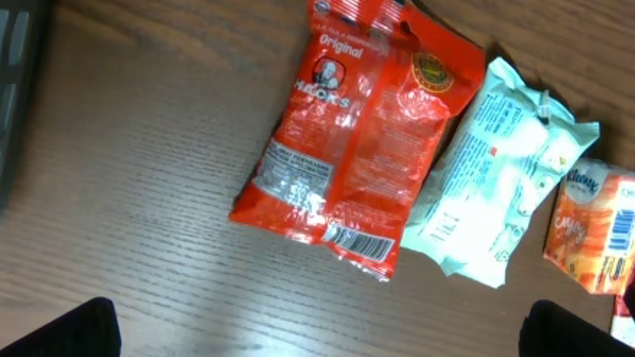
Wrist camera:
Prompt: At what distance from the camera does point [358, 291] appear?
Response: Somewhere near 32.8 centimetres.

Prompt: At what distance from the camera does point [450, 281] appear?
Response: Somewhere near 33.2 centimetres.

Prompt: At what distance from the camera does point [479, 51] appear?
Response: Somewhere near 28.2 centimetres.

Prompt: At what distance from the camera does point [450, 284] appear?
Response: Somewhere near 33.2 centimetres.

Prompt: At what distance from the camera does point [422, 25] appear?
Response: Somewhere near 27.0 centimetres.

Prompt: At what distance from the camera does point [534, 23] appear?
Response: Somewhere near 29.0 centimetres.

